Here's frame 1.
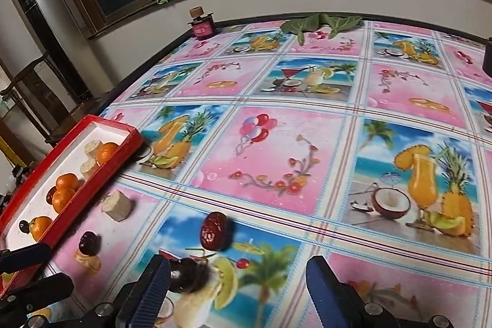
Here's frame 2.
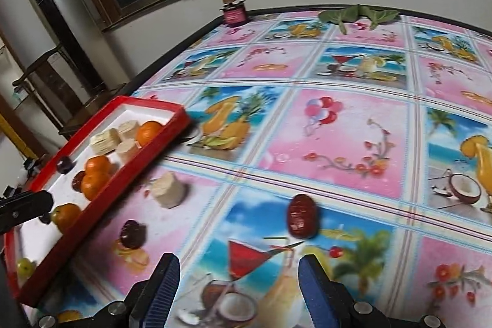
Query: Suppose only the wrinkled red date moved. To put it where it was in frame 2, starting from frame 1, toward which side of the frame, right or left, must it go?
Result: Right.
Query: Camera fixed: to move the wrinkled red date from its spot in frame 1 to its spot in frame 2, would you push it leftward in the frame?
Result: No.
